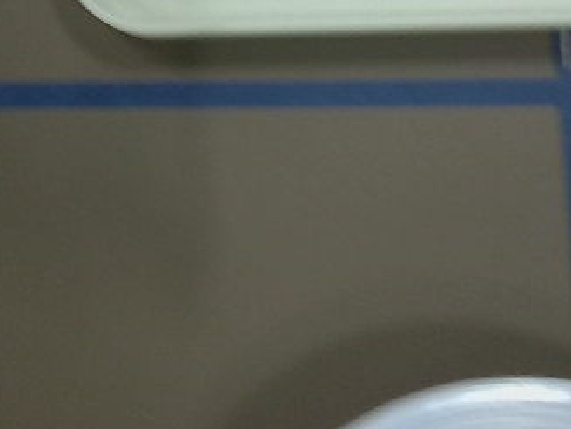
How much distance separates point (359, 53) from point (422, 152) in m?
0.043

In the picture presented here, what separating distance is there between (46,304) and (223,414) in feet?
0.242

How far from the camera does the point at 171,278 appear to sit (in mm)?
286

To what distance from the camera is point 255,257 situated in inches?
11.35

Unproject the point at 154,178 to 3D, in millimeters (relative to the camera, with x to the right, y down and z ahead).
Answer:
(-47, -13, 290)

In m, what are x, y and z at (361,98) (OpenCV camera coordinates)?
(0.027, -0.042, 0.296)

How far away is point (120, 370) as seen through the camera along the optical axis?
0.281 m

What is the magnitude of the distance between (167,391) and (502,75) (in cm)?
16.4

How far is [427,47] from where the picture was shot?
299mm

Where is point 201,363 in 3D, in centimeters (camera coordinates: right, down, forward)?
(-3.0, 5.2, 28.3)

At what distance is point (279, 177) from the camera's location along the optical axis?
0.292 metres

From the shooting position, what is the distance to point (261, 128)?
0.293 meters

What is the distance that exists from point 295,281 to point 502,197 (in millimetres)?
79

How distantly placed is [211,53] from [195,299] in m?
0.090

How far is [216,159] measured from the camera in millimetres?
291

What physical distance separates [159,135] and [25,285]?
0.237ft

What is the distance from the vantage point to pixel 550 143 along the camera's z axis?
0.974ft

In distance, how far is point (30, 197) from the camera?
28.7 cm
